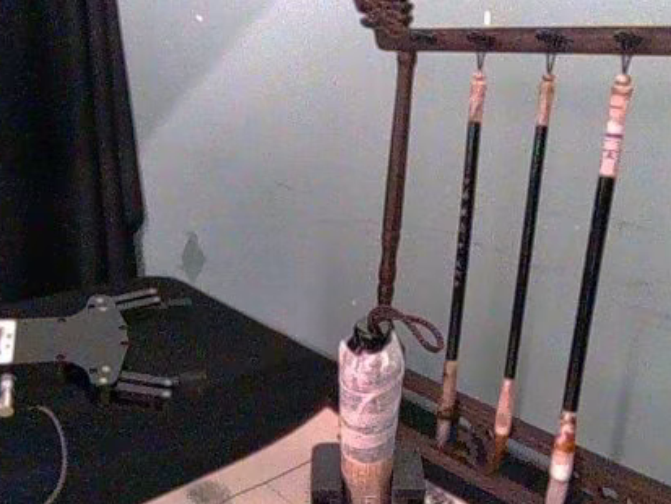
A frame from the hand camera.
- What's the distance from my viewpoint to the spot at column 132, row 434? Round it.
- approximately 23 inches
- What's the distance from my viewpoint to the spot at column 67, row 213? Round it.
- approximately 40 inches
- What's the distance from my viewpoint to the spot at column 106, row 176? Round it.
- approximately 39 inches
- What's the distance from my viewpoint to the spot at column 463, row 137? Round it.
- approximately 22 inches
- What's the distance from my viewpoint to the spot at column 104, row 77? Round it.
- approximately 38 inches
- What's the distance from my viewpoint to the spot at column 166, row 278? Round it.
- approximately 39 inches
